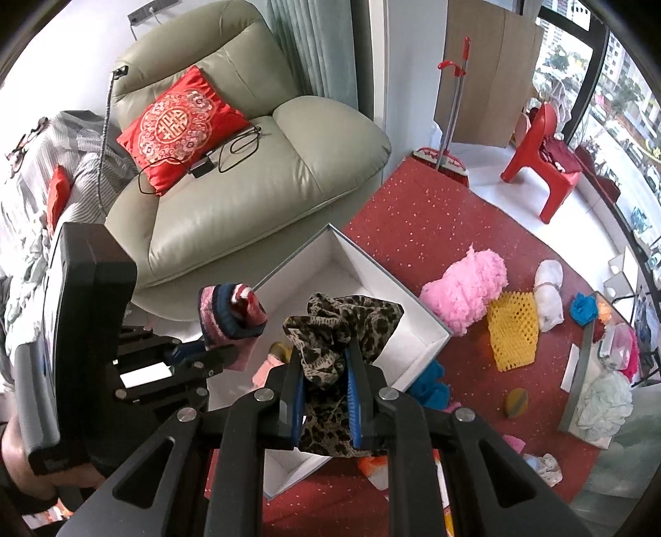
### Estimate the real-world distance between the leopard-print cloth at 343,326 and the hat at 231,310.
approx 3.4 inches

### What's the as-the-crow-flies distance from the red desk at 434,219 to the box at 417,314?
About 8.1 inches, straight-line.

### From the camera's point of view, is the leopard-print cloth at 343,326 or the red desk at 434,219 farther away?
I think the red desk.

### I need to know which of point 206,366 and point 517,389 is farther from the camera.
Point 517,389, I'd say.

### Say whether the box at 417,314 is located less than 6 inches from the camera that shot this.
No

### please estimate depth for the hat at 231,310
The hat at 231,310 sits about 6.5 inches away.

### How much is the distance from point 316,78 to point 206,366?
I get 39.9 inches.

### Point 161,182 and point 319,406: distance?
Roughly 33.8 inches in a straight line.

